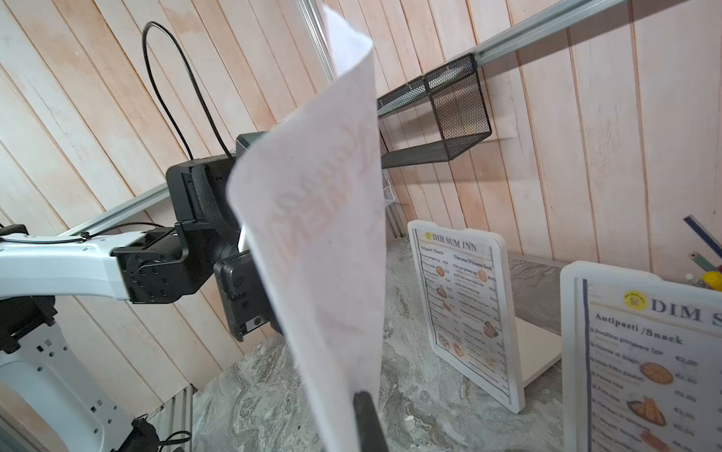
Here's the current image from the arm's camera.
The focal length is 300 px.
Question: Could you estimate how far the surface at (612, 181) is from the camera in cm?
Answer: About 47 centimeters from the camera.

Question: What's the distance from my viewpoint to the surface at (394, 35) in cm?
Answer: 67 centimeters or so.

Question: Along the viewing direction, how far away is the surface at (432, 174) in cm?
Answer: Estimated at 78 centimeters.

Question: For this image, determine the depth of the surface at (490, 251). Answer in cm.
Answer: Its depth is about 32 centimeters.

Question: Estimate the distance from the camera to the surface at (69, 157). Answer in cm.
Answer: Somewhere near 63 centimeters.

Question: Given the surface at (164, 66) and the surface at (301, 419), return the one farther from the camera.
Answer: The farther one is the surface at (164, 66).

